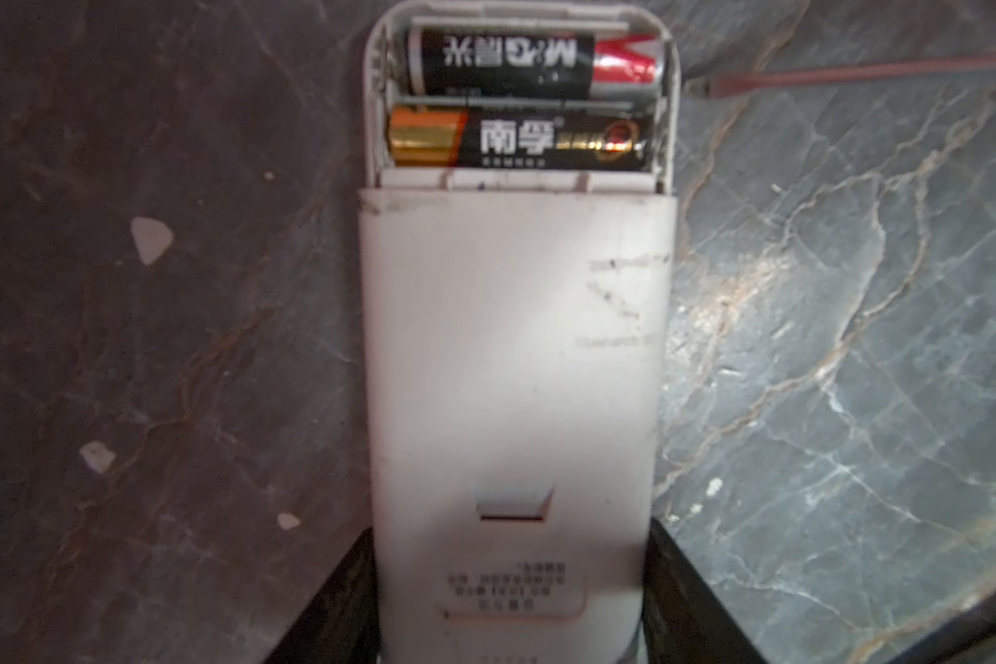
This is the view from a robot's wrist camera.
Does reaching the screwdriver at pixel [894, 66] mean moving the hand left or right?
right
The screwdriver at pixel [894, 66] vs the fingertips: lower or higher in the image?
higher
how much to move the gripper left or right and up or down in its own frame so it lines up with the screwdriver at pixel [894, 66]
7.4 cm right, then 8.9 cm up
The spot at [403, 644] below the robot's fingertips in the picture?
yes
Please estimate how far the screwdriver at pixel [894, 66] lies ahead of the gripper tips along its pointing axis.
2.8 cm
